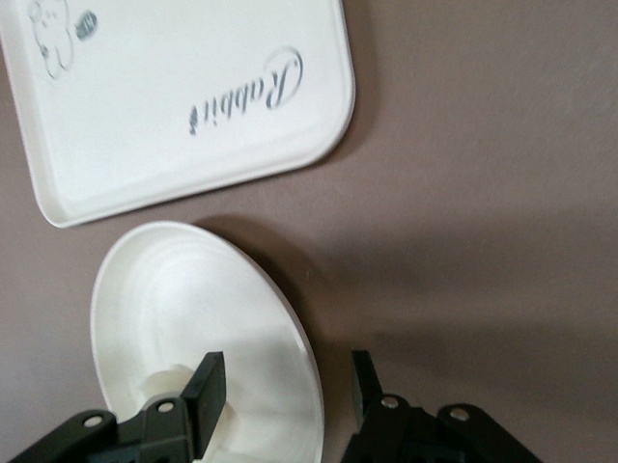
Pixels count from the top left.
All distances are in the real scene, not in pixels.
line length the spot at x=65, y=386 to the spot at x=129, y=133:
27.9 cm.
estimated 3D distance, the spot at x=396, y=260 to the spot at x=442, y=138:
6.0 cm.
farther item, the spot at x=129, y=133 vs the spot at x=396, y=260:
The spot at x=129, y=133.
the spot at x=185, y=204 vs the spot at x=357, y=310 nearer camera:
The spot at x=357, y=310.
